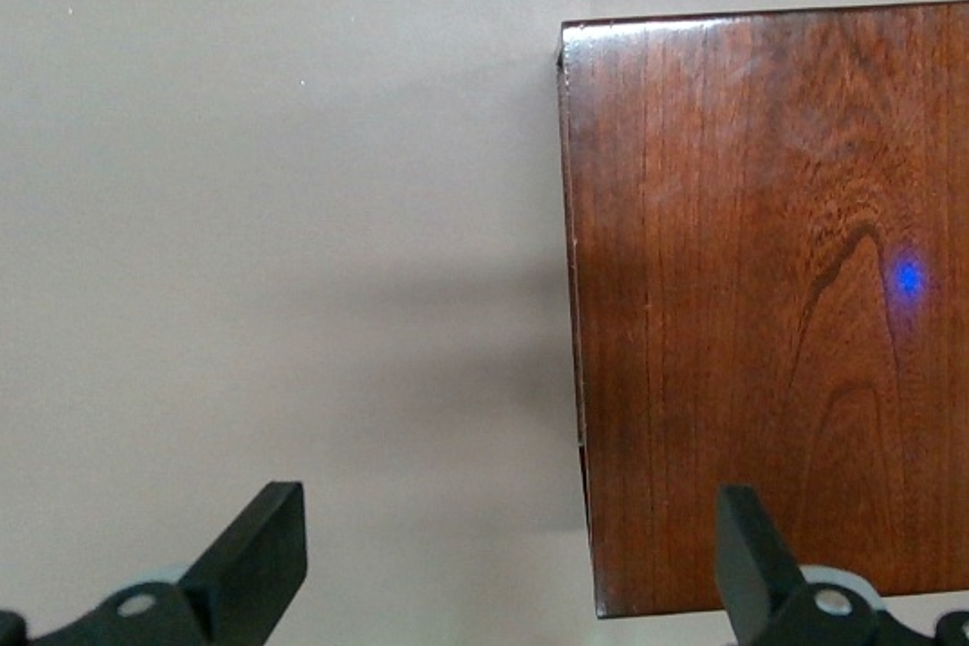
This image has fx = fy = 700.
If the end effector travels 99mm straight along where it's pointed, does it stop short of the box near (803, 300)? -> yes
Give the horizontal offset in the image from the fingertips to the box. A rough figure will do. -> Something like 145mm to the right.
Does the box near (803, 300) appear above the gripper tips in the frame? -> Yes.
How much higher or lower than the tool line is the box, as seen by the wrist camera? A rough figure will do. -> Target offset 9mm up.
